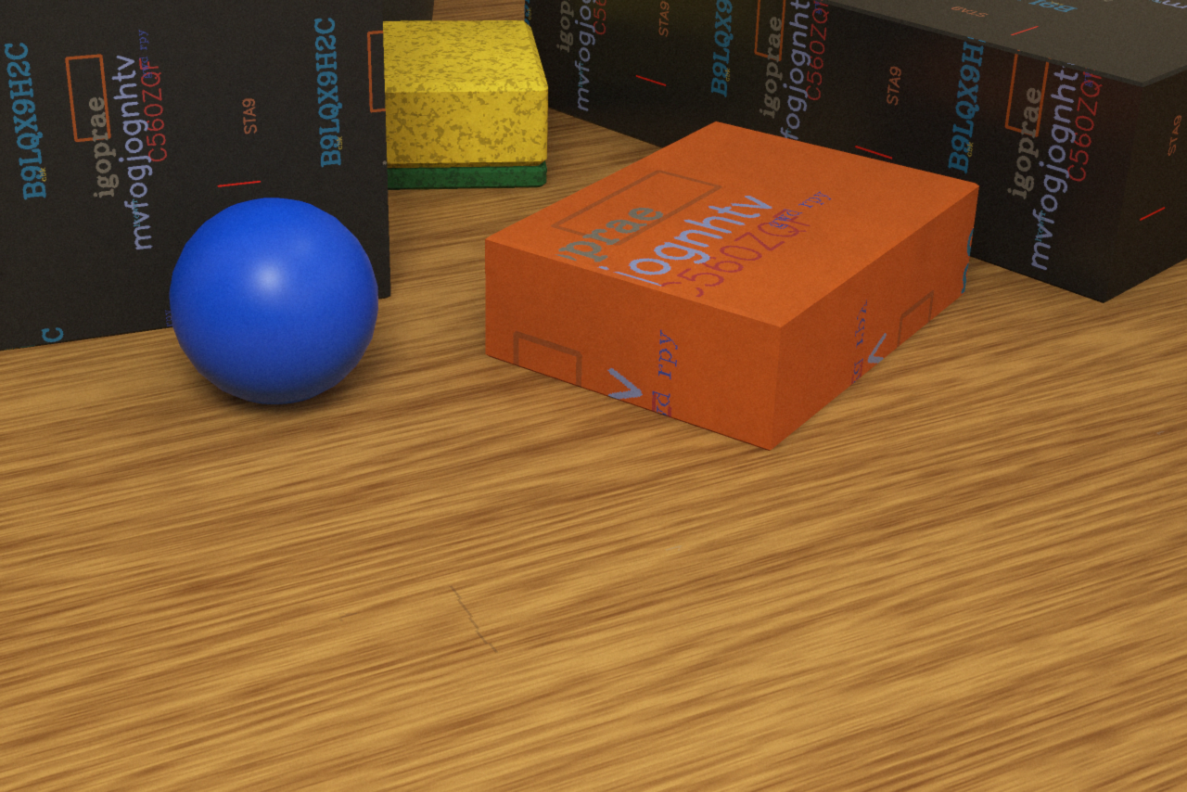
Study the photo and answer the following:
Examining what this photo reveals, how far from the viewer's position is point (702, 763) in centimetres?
27.5

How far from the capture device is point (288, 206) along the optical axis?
0.36 metres

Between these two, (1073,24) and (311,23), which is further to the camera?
(1073,24)

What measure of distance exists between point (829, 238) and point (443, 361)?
8.9 centimetres

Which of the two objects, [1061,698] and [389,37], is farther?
[389,37]

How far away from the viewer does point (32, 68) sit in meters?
0.37

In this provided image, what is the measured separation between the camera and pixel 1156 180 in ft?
1.40

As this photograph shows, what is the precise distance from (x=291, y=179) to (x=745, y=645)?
163 mm

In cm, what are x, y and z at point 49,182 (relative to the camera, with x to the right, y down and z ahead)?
(-11.6, -4.6, 38.0)

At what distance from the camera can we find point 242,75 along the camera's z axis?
15.17 inches

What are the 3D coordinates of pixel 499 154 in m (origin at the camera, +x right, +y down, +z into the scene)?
(-0.026, -0.066, 0.484)

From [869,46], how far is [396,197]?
132mm

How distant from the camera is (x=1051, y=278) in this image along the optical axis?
1.441 ft

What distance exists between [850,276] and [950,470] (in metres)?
0.05

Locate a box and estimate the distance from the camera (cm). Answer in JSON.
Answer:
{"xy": [729, 278], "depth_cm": 36.6}

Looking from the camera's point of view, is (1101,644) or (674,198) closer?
(1101,644)

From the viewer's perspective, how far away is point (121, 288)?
397 millimetres

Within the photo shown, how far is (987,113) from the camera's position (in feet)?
1.43
